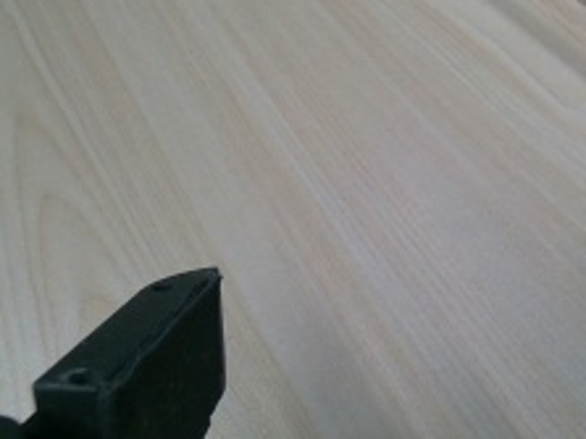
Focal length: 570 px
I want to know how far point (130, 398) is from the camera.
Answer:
Approximately 6.9 centimetres.
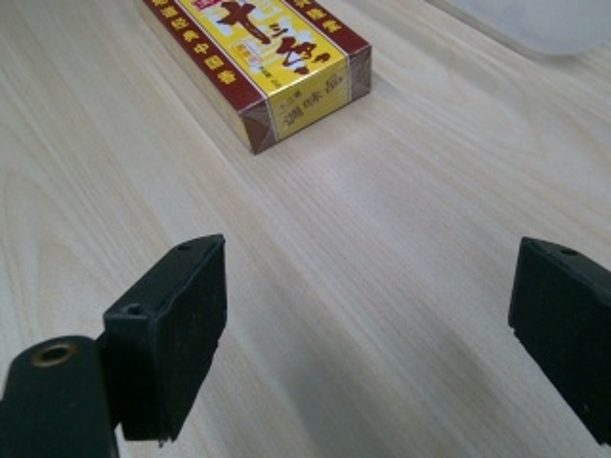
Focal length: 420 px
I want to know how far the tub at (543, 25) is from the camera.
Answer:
Approximately 18.5 centimetres.
